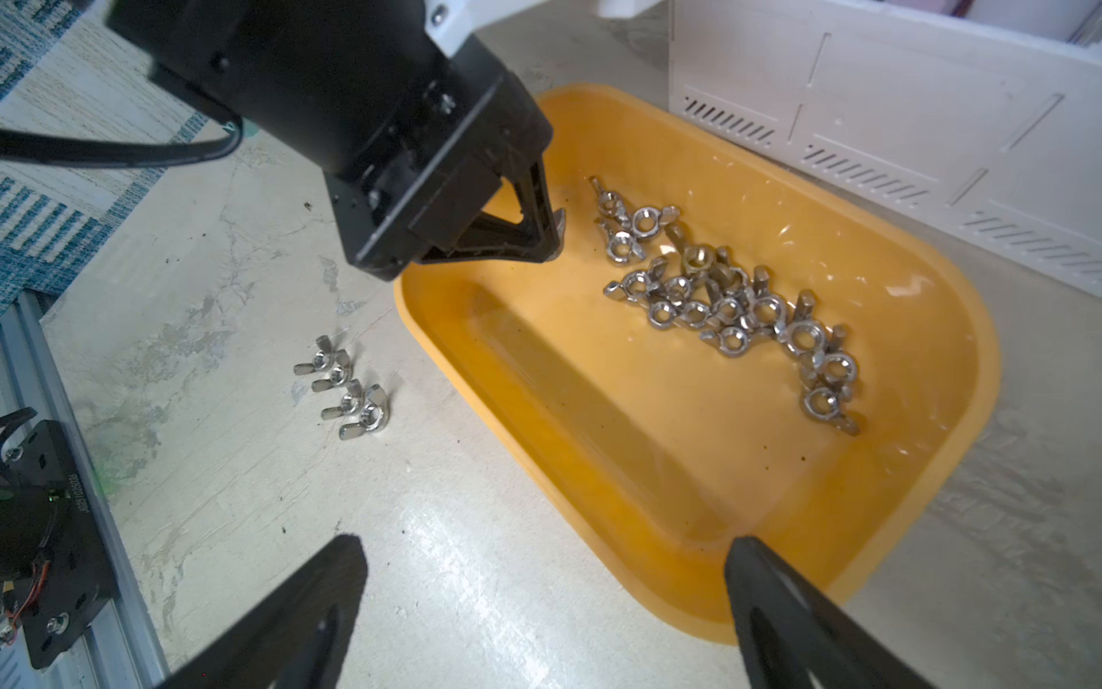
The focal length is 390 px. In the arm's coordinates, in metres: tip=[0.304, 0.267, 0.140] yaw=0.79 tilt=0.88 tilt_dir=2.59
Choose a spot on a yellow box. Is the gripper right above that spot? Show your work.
Yellow box: at (663, 438)
Spot straight below the gripper: (587, 544)
Gap right in the picture ≈ 0.033 m
Gap up in the picture ≈ 0.046 m
Picture right, in the arm's axes = (cos(yaw), sin(yaw)) = (cos(0.79), sin(0.79)) = (0.704, 0.710)
Picture up, in the arm's axes = (-sin(yaw), cos(yaw)) = (-0.710, 0.704)
Move = gap right × picture right + gap up × picture up = 0.033 × (0.704, 0.710) + 0.046 × (-0.710, 0.704) = (-0.009, 0.056) m
Target = tip + move = (0.304, 0.267) + (-0.009, 0.056) = (0.295, 0.323) m
Distance to move = √((-0.009)² + 0.056²) = 0.057 m
Lined up (within 0.02 m)? 0.057 ≥ 0.02, so no
